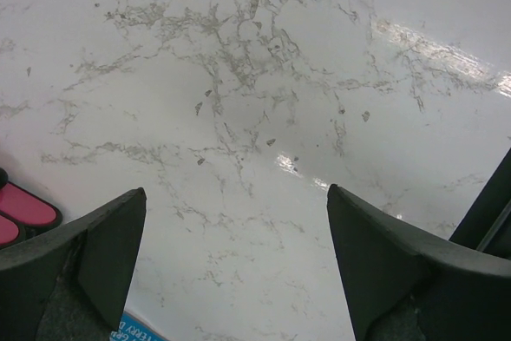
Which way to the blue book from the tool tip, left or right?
Left
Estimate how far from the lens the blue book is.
Around 427 mm
